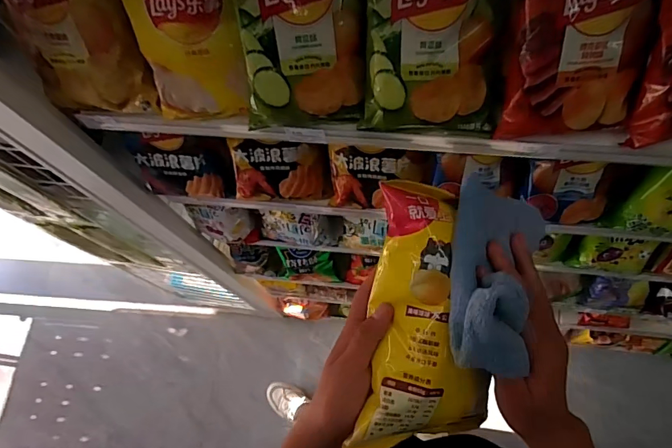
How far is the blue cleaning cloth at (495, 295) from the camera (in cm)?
34.1
